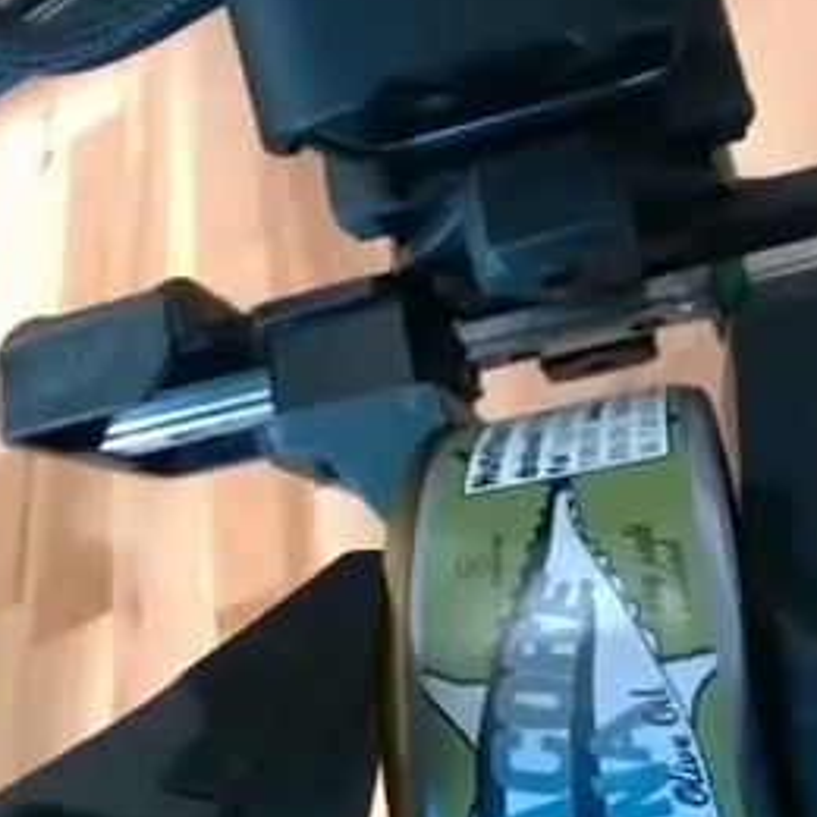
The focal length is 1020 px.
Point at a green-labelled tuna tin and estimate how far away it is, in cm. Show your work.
Position in the image: (576, 699)
Endpoints: (397, 738), (744, 680)
Apparent size = sqrt((744 - 397)**2 + (738 - 680)**2) = 352 px
Physical size ~ 3.1 cm
Distance = focal length * physical size / apparent size = 1020 * 3.1 / 352 = 9.0 cm
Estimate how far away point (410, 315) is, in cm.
14.9
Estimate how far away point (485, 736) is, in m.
0.088
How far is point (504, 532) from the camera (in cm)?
9.6
